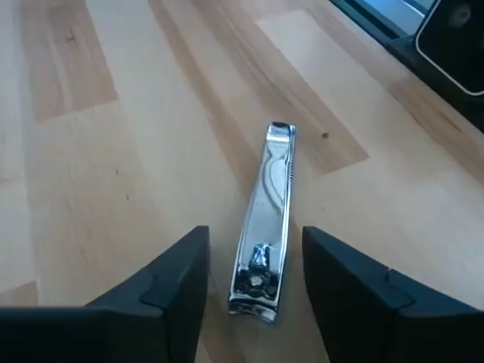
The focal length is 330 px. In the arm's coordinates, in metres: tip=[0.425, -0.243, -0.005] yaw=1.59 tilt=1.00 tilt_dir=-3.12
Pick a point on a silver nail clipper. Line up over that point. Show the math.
Silver nail clipper: pixel (256, 283)
Spot straight below the gripper: (260, 242)
Gap right in the image ~ -0.002 m
Gap up in the image ~ -0.017 m
Image right, in the arm's axes = (cos(yaw), sin(yaw)) = (cos(1.59), sin(1.59)) = (-0.019, 1.000)
Image up, in the arm's axes = (-sin(yaw), cos(yaw)) = (-1.000, -0.019)
Move = gap right * image right + gap up * image up = -0.002 * (-0.019, 1.000) + (-0.017) * (-1.000, -0.019) = (0.017, -0.002) m
New position = tip + move = (0.425, -0.243) + (0.017, -0.002) = (0.442, -0.245) m
Length of the move = sqrt(0.017**2 + (-0.002)**2) = 0.017 m
Lined up already (within 0.02 m)? 0.017 < 0.02, so yes
